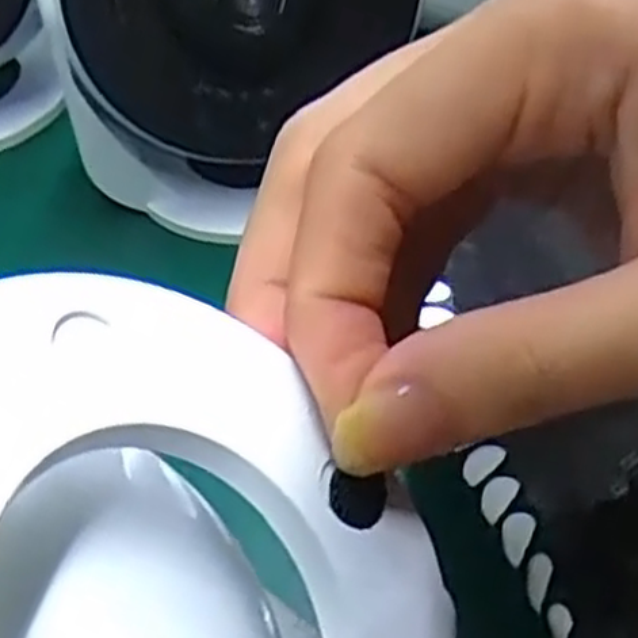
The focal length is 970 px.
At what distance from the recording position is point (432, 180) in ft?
0.420

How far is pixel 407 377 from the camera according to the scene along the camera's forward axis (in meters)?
0.123

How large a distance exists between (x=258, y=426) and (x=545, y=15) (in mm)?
62

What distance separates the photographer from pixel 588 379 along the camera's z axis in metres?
0.119

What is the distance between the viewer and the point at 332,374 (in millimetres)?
126

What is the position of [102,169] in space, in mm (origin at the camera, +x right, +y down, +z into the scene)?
(-67, -46, 300)

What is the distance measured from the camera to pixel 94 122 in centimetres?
28.8

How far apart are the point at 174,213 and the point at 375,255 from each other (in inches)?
7.35

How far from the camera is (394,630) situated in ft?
0.404

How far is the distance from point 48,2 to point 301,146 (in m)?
0.154

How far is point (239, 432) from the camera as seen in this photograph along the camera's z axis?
12.2 cm

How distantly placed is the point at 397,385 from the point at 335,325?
1.1 cm

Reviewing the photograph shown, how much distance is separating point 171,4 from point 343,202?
0.507 feet

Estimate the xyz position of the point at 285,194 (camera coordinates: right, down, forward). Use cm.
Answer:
(-0.5, -1.8, 14.1)

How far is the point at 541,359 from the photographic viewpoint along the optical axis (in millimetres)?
119

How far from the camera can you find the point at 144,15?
0.261 m

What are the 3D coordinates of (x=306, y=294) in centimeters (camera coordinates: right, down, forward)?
(-0.2, -0.3, 12.7)
